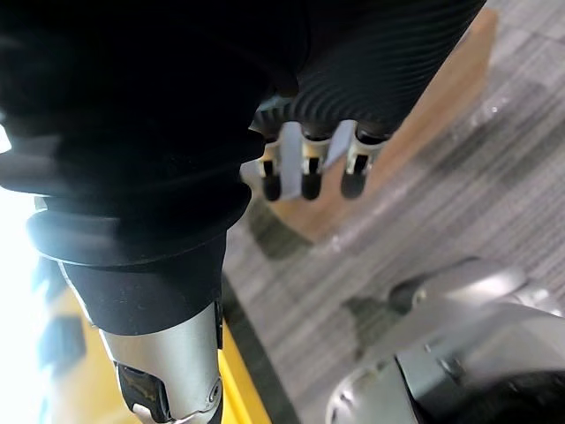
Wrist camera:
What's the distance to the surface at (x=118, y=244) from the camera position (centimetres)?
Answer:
5.6 centimetres
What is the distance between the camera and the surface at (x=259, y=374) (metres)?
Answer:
0.617 metres
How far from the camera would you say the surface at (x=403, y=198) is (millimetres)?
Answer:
586 millimetres
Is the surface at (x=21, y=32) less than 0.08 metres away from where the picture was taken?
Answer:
yes
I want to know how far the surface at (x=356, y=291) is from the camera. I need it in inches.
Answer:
22.8 inches
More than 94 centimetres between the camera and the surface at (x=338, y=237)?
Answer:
no
